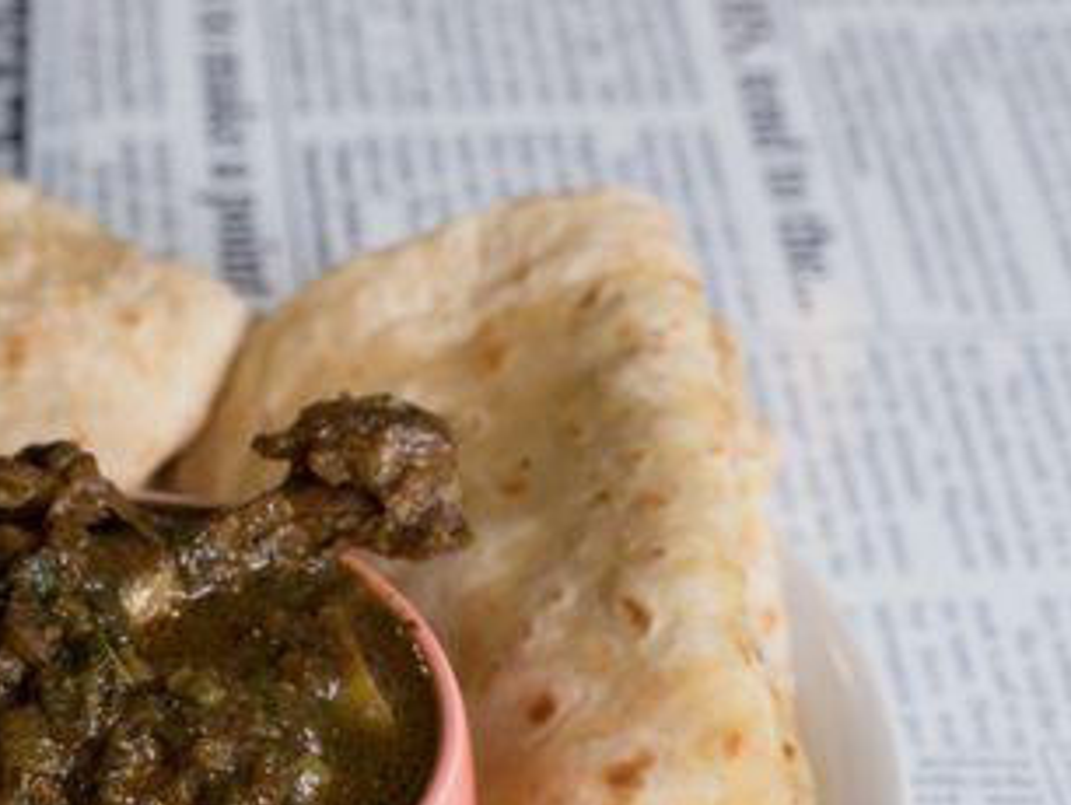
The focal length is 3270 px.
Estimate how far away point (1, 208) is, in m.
0.655
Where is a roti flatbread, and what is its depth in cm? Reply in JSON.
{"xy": [572, 530], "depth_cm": 57.4}
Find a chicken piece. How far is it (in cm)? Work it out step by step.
Location: (341, 491)
Endpoints: (180, 554), (453, 449)
Size in the image = √((453 − 180)² + (554 − 449)²) = 292 px
Real size ≈ 4.9 cm
Depth = focal length × real size / size in the image = 3270 × 4.9 / 292 = 54.9 cm
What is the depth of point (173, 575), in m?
0.530
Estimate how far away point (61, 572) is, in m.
0.518
